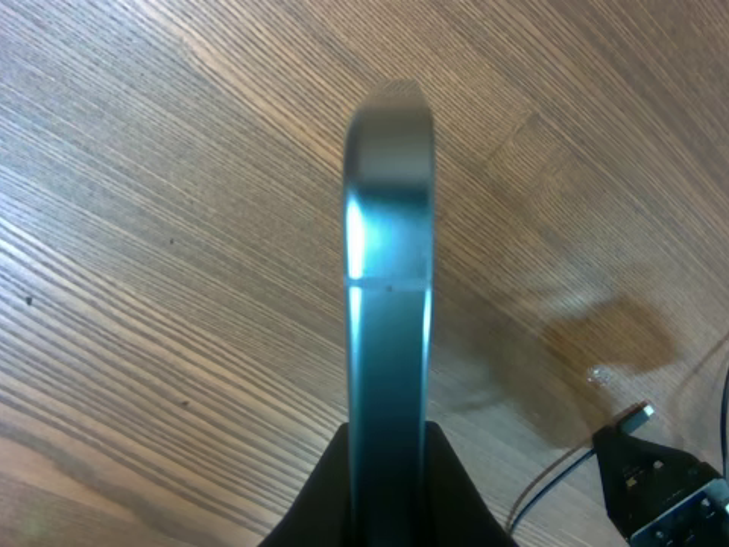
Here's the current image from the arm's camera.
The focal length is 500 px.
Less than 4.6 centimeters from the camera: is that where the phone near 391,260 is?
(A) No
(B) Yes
A
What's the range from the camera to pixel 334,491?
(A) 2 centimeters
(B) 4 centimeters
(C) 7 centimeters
C
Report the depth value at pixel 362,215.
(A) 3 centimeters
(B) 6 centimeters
B
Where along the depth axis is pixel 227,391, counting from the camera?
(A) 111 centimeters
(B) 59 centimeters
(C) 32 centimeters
C
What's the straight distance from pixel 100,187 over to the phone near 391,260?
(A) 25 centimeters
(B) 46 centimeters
A
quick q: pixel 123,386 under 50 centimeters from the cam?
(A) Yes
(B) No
A
